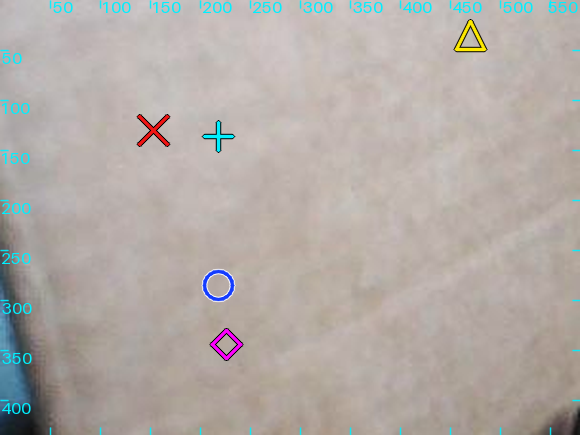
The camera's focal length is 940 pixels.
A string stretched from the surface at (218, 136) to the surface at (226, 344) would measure 0.02 meters.
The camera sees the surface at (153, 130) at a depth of 0.08 meters.
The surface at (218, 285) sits 0.08 meters from the camera.
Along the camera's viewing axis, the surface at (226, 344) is 0.09 meters out.
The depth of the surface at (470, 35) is 0.11 meters.
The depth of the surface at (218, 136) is 0.08 meters.
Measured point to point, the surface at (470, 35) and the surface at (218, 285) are 0.04 meters apart.
